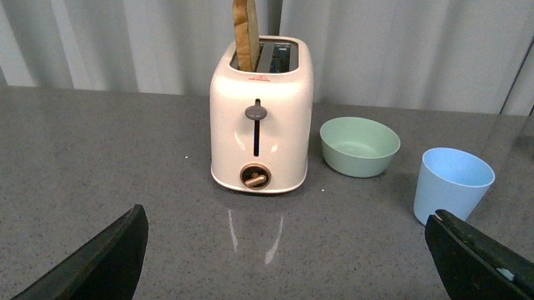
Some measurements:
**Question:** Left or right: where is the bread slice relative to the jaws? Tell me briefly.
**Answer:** For the bread slice, it's left.

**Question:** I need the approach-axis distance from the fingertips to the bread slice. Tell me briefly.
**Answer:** Approx. 36.6 centimetres.

